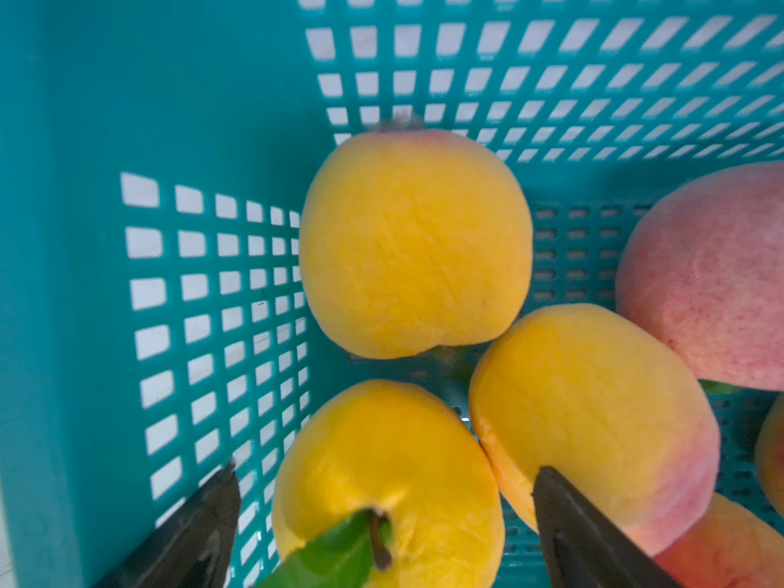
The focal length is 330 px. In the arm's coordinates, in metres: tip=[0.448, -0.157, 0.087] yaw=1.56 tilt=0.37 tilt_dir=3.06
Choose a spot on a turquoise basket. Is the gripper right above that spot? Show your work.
Turquoise basket: pixel (155, 123)
Going straight down, the gripper lands at: (376, 481)
Offset right in the image ~ -0.049 m
Offset up in the image ~ 0.088 m
Image right, in the arm's axes = (cos(yaw), sin(yaw)) = (cos(1.56), sin(1.56)) = (0.011, 1.000)
Image up, in the arm's axes = (-sin(yaw), cos(yaw)) = (-1.000, 0.011)
Move = offset right * image right + offset up * image up = -0.049 * (0.011, 1.000) + 0.088 * (-1.000, 0.011) = (-0.089, -0.048) m
Goal = tip + move = (0.448, -0.157) + (-0.089, -0.048) = (0.359, -0.205) m
Distance to move = sqrt((-0.089)**2 + (-0.048)**2) = 0.101 m
Lined up (within 0.02 m)? 0.101 >= 0.02, so no
